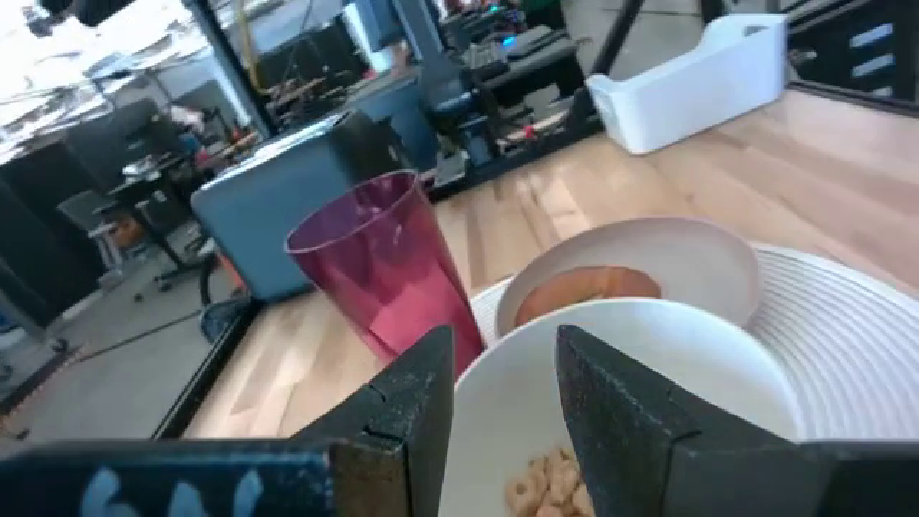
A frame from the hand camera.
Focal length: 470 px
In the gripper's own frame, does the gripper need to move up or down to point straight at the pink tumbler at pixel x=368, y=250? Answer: down
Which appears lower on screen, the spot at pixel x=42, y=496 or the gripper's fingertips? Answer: the spot at pixel x=42, y=496
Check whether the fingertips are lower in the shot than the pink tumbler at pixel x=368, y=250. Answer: yes
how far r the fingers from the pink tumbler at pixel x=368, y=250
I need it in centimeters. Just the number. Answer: 15.6
